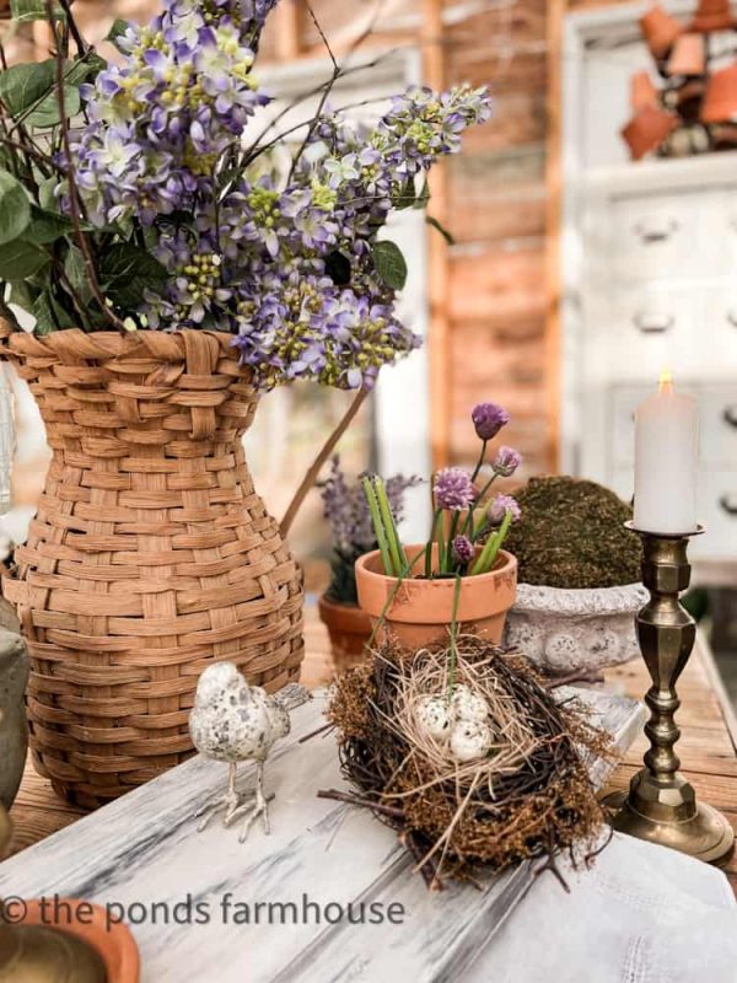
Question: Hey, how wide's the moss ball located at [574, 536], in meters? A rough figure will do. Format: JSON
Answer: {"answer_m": 0.12}

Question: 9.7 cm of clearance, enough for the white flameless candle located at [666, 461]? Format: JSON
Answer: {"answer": true}

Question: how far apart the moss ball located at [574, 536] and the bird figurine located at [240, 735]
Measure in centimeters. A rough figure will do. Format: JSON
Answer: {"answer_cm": 44}

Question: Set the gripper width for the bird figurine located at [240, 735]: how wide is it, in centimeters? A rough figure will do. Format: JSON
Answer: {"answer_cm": 7}

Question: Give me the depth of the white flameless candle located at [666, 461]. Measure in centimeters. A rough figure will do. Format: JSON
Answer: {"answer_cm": 95}

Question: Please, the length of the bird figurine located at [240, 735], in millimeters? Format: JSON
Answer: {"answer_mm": 122}

